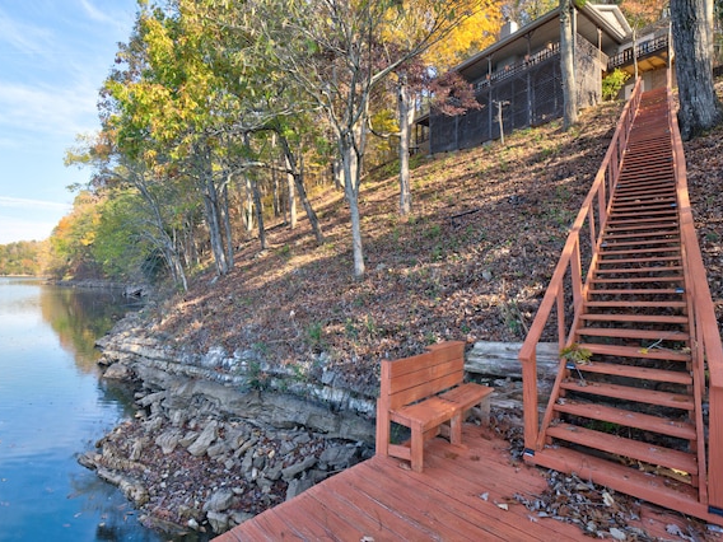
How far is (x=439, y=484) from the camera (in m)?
3.43

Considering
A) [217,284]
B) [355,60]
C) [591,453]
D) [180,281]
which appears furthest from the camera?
[180,281]

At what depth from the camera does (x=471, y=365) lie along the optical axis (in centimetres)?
568

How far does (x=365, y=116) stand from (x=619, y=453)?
9.34 metres

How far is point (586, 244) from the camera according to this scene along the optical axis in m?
7.81

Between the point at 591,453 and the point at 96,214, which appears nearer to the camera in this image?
the point at 591,453

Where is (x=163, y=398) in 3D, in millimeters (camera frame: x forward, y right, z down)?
(10490, -5126, 3308)

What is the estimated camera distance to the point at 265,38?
9110mm

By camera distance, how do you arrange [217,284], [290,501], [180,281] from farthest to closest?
[180,281] → [217,284] → [290,501]

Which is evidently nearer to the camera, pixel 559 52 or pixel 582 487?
pixel 582 487

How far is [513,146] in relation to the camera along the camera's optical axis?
56.9ft

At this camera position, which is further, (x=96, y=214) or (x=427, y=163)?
(x=96, y=214)

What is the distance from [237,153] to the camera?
50.8 ft

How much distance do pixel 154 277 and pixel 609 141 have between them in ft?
103

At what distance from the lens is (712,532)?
277cm

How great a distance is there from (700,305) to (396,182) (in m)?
18.8

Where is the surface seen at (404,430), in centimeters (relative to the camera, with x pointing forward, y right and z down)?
(545, 55, 210)

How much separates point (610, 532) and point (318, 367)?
5.25 m

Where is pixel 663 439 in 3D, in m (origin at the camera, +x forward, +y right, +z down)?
(3.84, 2.73, 1.53)

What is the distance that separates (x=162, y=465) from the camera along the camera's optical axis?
7.20 meters

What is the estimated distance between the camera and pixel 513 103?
2140 cm

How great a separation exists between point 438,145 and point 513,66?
5.69 m

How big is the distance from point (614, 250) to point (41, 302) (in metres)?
45.5
